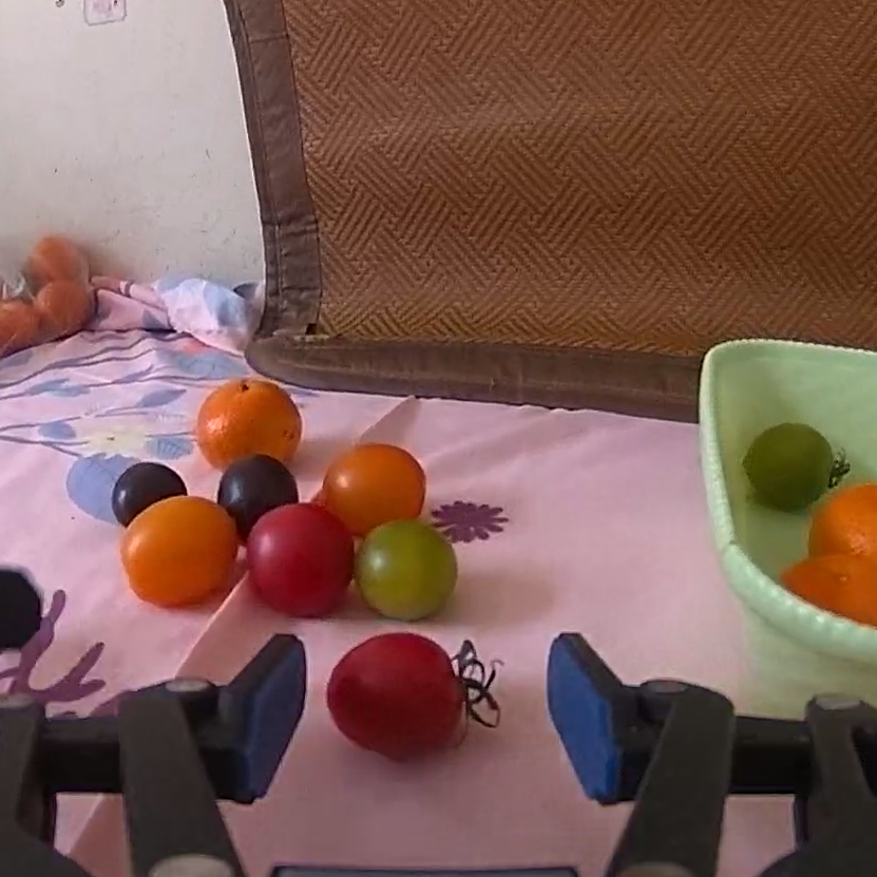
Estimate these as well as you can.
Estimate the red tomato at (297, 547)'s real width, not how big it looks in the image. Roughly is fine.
1 inch
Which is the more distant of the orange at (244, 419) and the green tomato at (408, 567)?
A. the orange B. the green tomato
A.
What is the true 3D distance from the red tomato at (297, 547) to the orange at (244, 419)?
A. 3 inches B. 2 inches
A.
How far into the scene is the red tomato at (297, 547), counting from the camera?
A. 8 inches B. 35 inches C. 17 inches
A.
